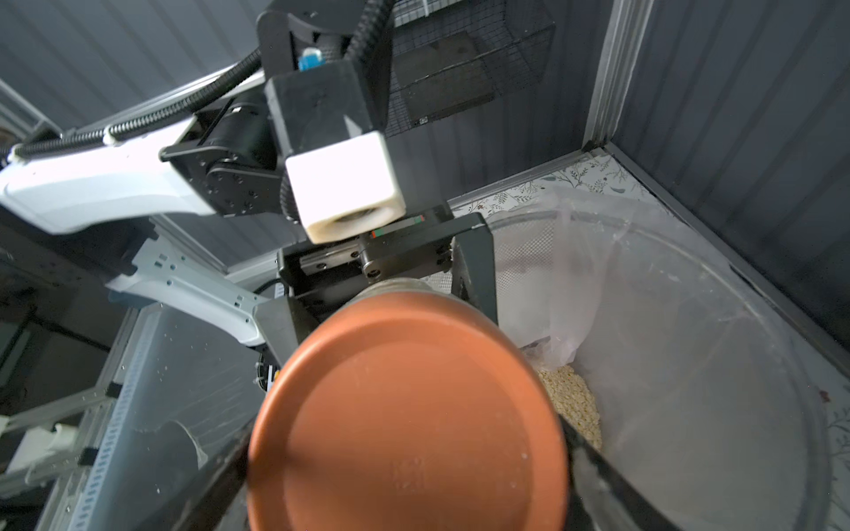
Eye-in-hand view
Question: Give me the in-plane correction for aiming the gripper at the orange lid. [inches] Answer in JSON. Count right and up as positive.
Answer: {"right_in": -0.1, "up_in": 0.8}

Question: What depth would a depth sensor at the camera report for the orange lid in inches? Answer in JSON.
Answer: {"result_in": 2.8}

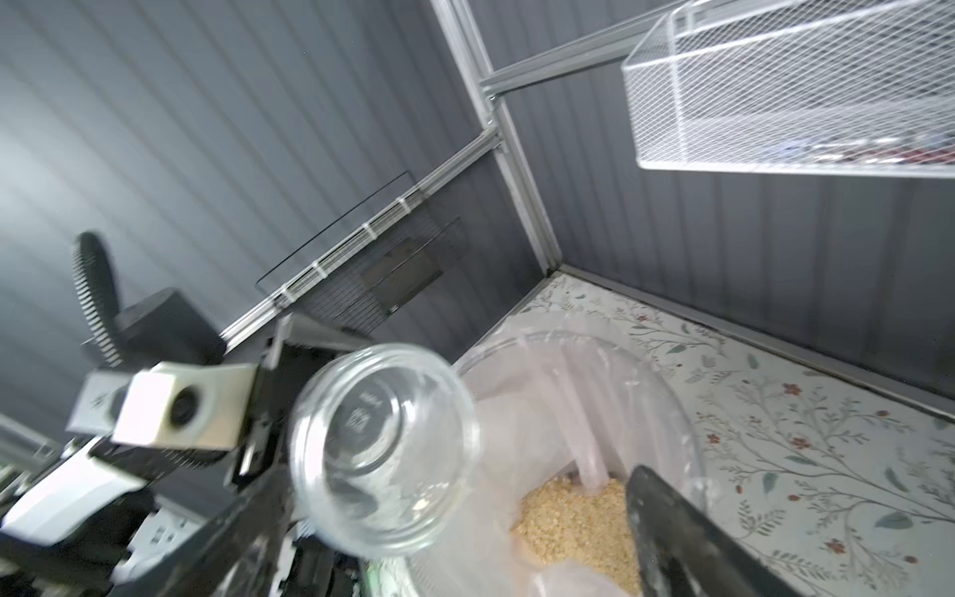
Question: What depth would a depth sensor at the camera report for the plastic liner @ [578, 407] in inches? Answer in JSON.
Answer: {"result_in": 16.0}

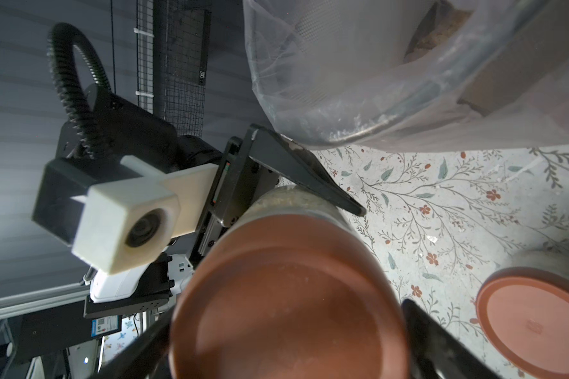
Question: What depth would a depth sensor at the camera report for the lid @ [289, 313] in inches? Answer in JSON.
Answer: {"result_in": 2.6}

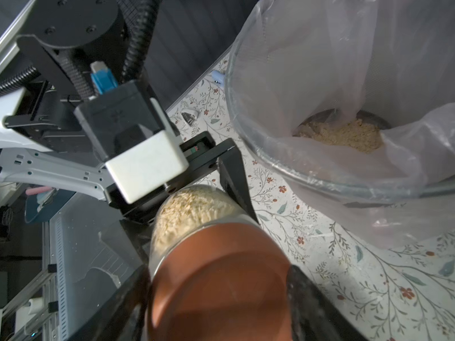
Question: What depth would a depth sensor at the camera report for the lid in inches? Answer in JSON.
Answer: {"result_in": 3.1}

